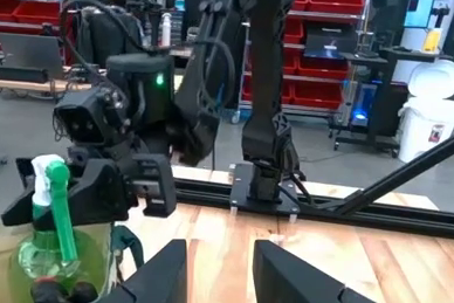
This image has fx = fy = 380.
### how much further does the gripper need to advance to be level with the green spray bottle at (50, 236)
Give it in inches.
7.0 in

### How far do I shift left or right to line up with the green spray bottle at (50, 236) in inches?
4.8 in to the left

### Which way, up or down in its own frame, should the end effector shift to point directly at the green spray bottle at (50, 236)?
down

